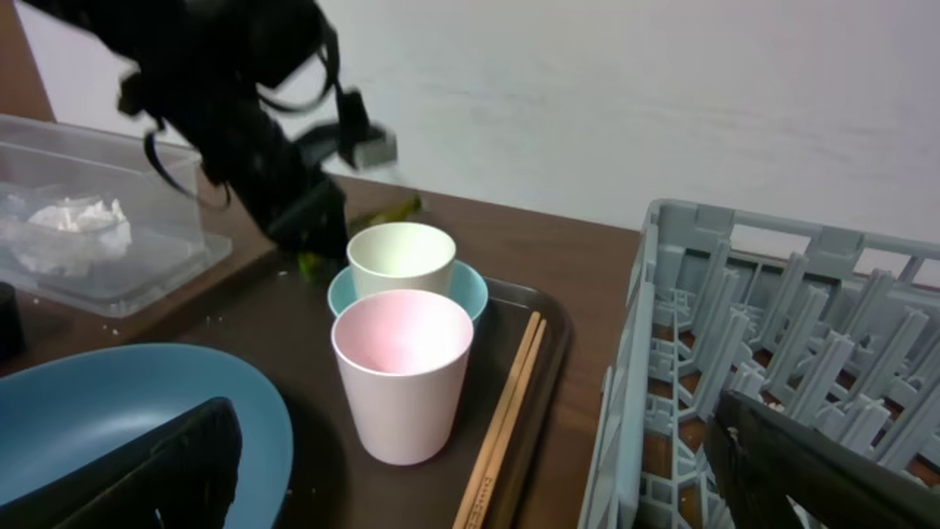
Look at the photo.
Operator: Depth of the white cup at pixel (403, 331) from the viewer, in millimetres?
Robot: 293 millimetres
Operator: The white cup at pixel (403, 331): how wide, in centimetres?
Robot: 6.4 centimetres
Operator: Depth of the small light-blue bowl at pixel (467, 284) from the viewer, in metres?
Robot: 0.380 metres
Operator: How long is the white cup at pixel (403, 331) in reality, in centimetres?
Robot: 9.9 centimetres
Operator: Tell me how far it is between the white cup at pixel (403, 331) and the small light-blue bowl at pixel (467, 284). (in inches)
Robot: 3.9 inches
